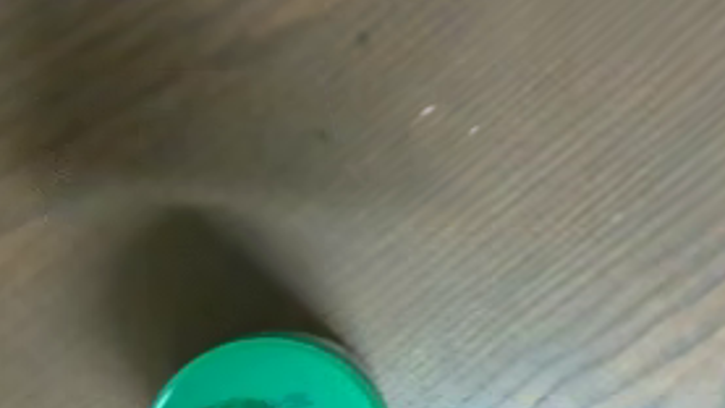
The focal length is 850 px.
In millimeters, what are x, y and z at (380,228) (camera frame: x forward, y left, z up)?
(301, -6, -9)

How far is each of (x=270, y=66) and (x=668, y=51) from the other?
144 mm

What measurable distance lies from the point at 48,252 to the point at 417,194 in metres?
0.132

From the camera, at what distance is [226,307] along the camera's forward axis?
296 mm

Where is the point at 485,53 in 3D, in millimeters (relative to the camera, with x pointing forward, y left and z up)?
(310, -44, 55)

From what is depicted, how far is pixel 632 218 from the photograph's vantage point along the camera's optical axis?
11.95 inches

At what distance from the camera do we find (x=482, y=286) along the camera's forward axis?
299 mm

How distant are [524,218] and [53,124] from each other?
17.2cm

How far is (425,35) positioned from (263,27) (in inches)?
2.33

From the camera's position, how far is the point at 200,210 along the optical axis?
0.301m

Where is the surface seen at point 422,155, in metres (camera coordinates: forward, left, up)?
(0.305, -0.021, 0.017)

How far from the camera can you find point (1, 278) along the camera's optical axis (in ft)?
0.971

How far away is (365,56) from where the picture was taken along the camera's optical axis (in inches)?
12.17

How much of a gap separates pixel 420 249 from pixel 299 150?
0.055 metres

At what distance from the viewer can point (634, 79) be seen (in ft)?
1.017

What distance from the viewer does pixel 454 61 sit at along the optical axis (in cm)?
31.0

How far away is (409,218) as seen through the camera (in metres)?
0.302

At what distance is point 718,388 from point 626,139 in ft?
0.300
